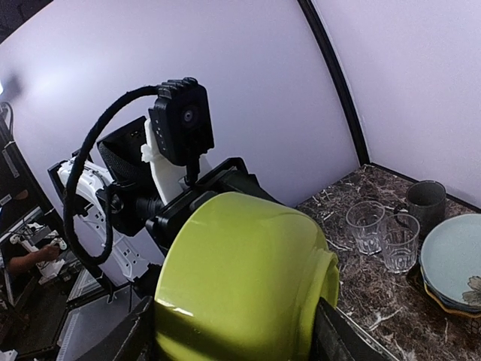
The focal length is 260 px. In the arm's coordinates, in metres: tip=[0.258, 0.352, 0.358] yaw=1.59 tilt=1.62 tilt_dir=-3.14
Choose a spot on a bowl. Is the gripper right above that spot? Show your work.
Bowl: at (240, 286)
Spot straight below the gripper: (234, 311)
Error right in the picture ~ 0.010 m
Error up in the picture ~ -0.003 m
Picture right, in the arm's axes = (cos(yaw), sin(yaw)) = (cos(1.59), sin(1.59)) = (-0.019, 1.000)
Picture up, in the arm's axes = (-sin(yaw), cos(yaw)) = (-1.000, -0.019)
Move = error right * picture right + error up * picture up = 0.010 * (-0.019, 1.000) + (-0.003) * (-1.000, -0.019) = (0.003, 0.010) m
Target = tip + move = (0.258, 0.352) + (0.003, 0.010) = (0.261, 0.362) m
Distance to move = sqrt(0.003**2 + 0.010**2) = 0.010 m
Lined up (within 0.02 m)? 0.010 < 0.02, so yes
